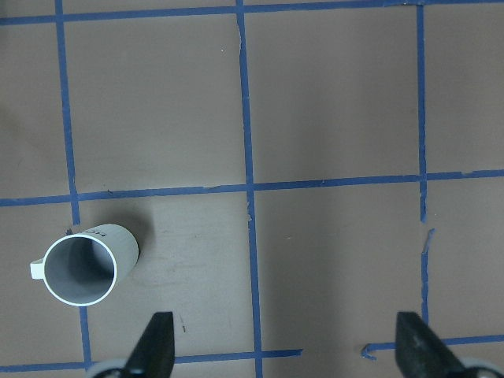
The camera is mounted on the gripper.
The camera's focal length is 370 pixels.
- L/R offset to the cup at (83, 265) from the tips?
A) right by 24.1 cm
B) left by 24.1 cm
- B)
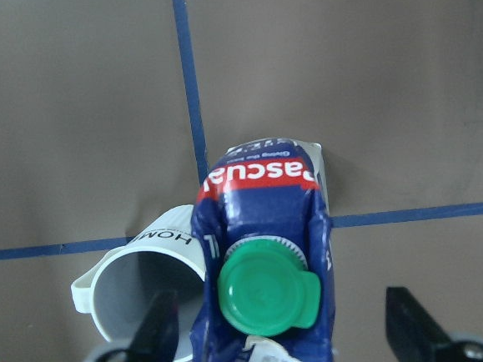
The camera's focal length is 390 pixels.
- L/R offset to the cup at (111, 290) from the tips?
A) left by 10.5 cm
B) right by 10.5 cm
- A)
